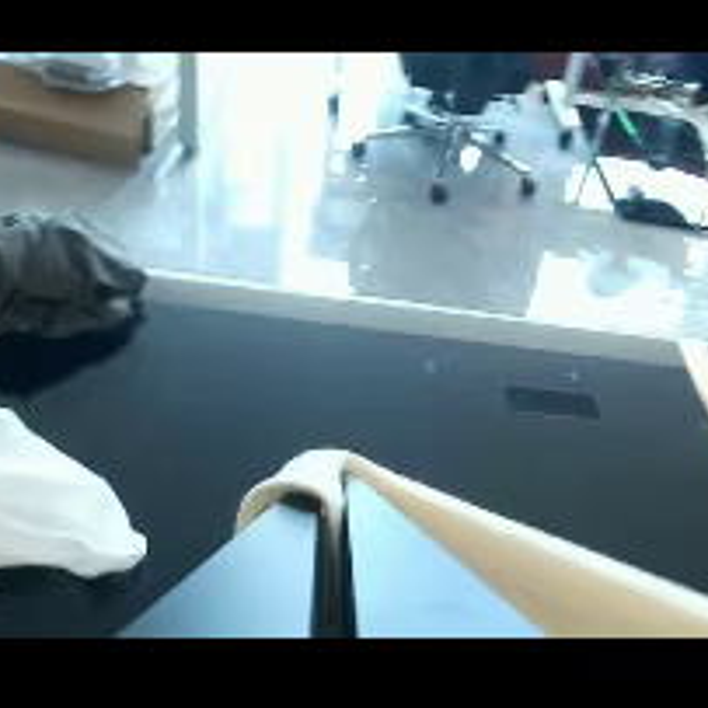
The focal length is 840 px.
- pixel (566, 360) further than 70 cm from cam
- yes
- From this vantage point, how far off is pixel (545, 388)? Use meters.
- 1.054 m
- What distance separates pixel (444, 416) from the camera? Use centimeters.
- 99.5 cm
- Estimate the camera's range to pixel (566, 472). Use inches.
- 37.2 in
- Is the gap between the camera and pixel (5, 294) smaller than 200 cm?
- yes
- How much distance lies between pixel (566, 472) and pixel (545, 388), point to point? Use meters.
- 0.141 m
